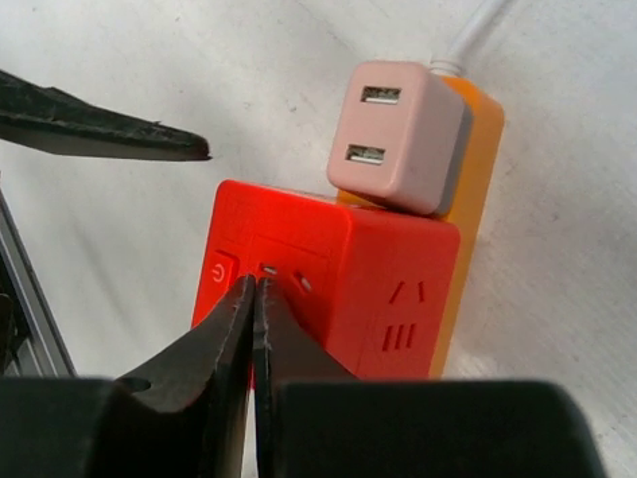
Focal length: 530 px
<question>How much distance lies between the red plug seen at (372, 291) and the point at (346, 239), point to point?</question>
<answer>0.020 metres</answer>
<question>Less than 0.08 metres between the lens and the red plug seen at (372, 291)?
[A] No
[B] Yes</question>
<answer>[A]</answer>
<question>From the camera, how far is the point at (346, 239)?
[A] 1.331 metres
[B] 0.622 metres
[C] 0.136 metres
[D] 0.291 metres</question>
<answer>[C]</answer>
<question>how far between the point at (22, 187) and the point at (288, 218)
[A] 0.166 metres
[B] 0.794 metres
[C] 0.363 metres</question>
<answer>[C]</answer>
